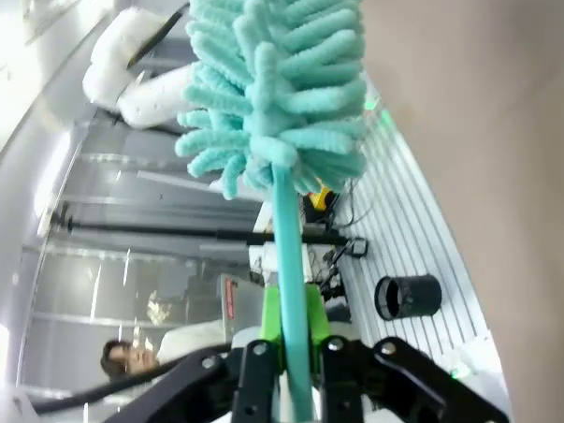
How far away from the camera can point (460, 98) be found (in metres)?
0.363

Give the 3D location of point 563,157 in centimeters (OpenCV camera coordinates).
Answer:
(25.7, -5.0, 22.7)

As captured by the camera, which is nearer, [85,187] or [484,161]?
[484,161]

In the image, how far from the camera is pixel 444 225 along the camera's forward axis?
56.6cm

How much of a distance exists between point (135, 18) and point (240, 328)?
0.962 meters

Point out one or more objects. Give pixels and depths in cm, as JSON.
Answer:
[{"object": "duster", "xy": [277, 85], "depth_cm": 13.4}]

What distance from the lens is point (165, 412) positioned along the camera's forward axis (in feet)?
0.273

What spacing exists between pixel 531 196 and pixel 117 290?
9.516ft

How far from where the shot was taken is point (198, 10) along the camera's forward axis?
0.457ft

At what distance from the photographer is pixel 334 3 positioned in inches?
5.37

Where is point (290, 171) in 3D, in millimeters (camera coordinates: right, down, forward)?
(4, -17, 143)

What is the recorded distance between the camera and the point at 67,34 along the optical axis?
2522 millimetres

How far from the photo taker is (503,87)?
11.59 inches

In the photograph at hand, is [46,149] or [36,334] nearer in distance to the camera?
[36,334]

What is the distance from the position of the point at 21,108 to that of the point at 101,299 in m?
1.701

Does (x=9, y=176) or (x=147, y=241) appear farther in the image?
(x=147, y=241)

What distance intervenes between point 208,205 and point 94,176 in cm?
130.3

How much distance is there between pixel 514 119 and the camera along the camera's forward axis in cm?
28.4
